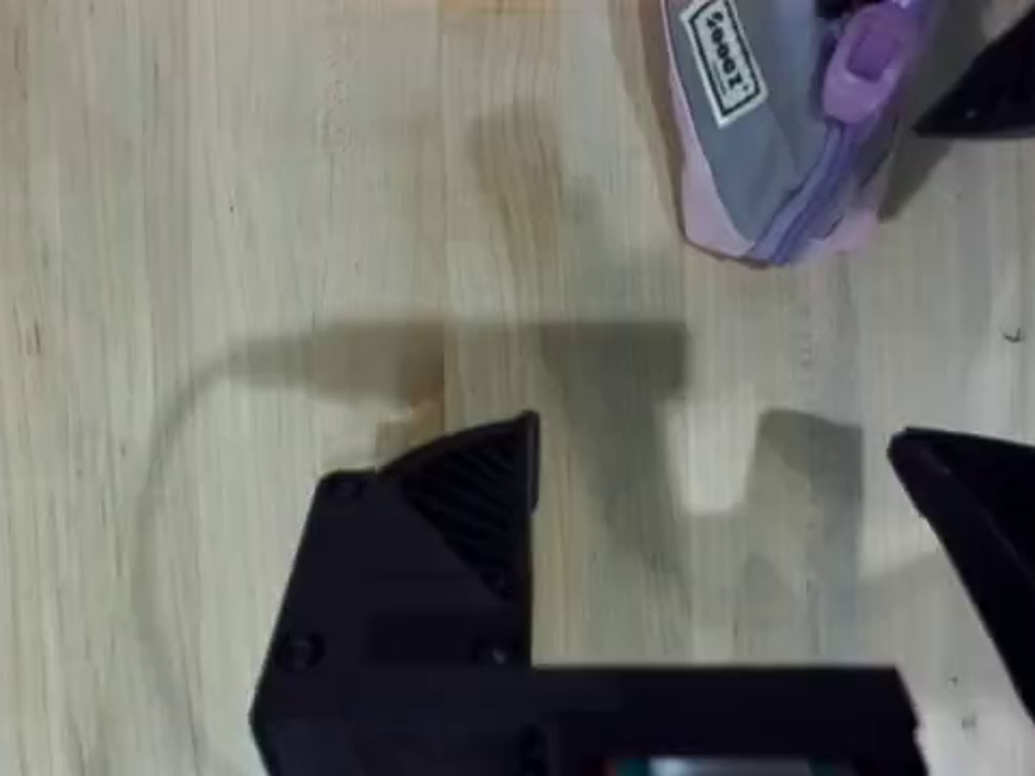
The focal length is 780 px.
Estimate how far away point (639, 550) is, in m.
0.30
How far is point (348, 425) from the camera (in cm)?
29.3
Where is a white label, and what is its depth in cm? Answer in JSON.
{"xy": [732, 78], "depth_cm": 25.4}
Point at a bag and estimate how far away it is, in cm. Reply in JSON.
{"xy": [790, 67], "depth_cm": 23.6}
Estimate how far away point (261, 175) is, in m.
0.29
